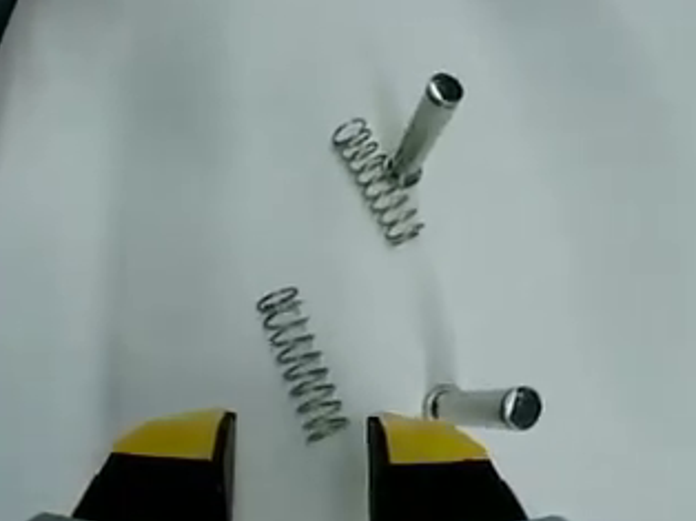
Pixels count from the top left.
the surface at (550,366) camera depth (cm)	17.9
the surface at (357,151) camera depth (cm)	19.0
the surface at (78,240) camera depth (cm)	16.2
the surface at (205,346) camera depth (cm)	16.0
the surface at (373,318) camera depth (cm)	17.3
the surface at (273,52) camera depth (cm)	20.3
